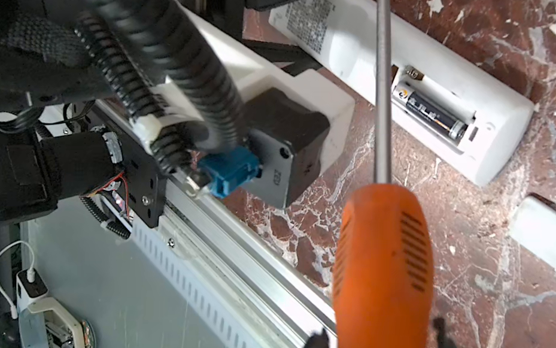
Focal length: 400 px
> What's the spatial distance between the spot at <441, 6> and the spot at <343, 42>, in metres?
0.061
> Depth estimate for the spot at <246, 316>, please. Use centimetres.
40.3
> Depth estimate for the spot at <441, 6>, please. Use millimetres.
203
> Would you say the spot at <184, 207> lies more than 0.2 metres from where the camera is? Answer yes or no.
Yes
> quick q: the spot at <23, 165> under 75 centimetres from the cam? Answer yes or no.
Yes
